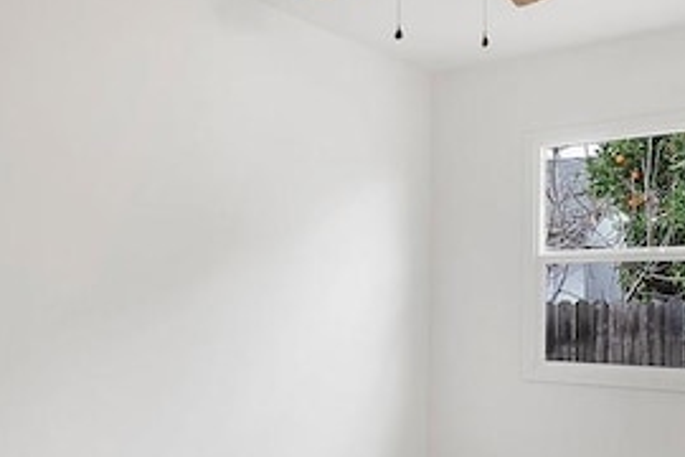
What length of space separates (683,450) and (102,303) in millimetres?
2790

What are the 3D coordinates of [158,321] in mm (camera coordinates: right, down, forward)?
(-743, 377, 3270)

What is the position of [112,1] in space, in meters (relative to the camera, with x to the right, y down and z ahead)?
(-0.87, -0.85, 3.20)

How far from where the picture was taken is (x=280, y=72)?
156 inches

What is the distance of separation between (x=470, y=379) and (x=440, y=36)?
1.85m

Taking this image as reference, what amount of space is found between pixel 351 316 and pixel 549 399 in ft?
3.76

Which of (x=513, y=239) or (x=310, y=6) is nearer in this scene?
(x=310, y=6)

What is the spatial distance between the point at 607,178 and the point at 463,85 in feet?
3.27

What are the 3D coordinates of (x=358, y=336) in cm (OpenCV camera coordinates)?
(8, 58, 433)

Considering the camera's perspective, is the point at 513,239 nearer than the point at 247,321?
No

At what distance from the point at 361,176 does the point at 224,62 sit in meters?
1.07

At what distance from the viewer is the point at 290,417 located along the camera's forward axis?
3.87 m

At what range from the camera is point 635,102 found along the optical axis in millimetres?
4265

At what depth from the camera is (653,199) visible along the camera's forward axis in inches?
168

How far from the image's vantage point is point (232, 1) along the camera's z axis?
371 centimetres

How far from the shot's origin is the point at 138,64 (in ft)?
10.7

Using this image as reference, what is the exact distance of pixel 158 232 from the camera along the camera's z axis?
330 cm

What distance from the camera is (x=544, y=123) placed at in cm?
454

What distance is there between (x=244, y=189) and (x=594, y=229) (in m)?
1.90

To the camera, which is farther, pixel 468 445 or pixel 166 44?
pixel 468 445

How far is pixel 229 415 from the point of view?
356cm
